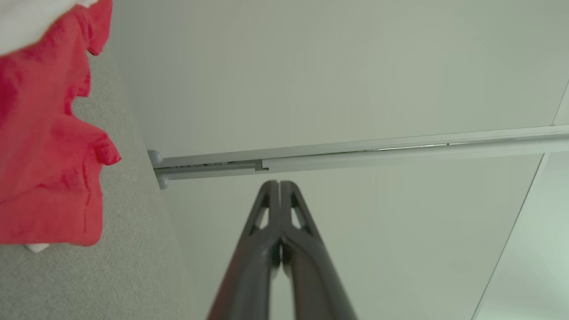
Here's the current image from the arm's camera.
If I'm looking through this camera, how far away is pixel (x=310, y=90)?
around 0.643 m
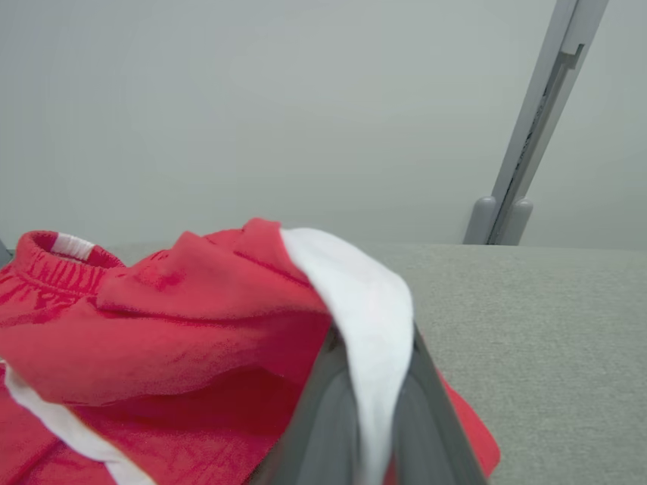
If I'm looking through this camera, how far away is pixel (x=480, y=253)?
around 0.353 m
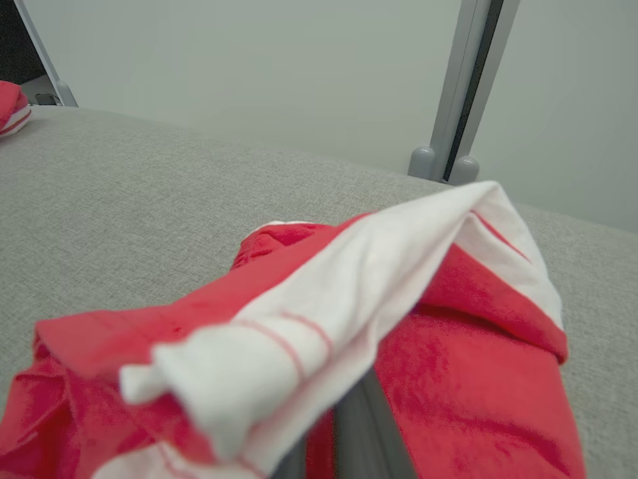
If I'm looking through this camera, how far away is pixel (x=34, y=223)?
around 0.198 m
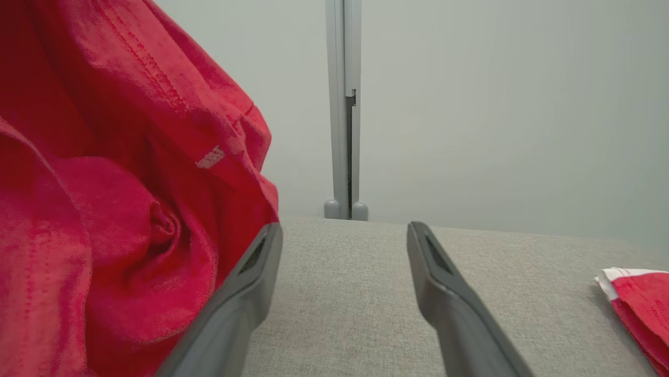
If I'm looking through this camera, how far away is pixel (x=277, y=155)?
around 0.748 m
